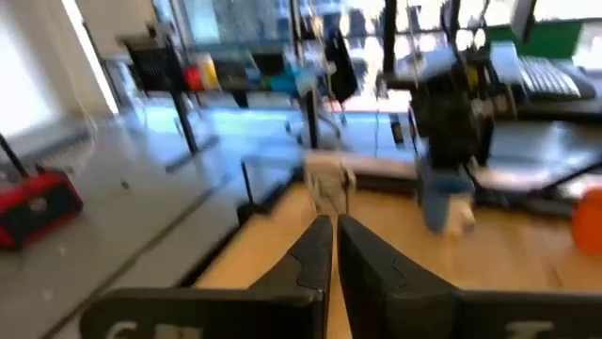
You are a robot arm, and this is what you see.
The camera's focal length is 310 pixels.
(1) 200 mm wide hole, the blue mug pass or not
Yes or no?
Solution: Yes
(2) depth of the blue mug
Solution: 568 mm
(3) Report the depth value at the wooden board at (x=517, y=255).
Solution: 535 mm
